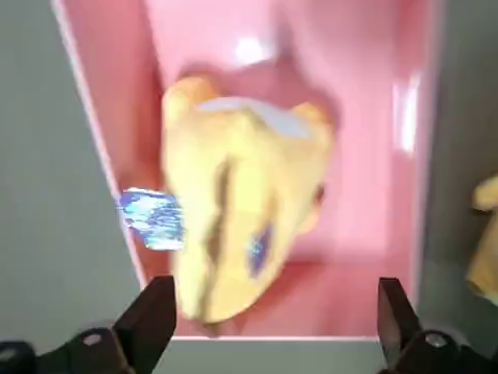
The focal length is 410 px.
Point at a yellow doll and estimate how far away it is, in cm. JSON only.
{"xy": [246, 161], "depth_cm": 28.3}
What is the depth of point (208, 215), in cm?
29.8
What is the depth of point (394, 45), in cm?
35.2
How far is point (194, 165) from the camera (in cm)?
30.2
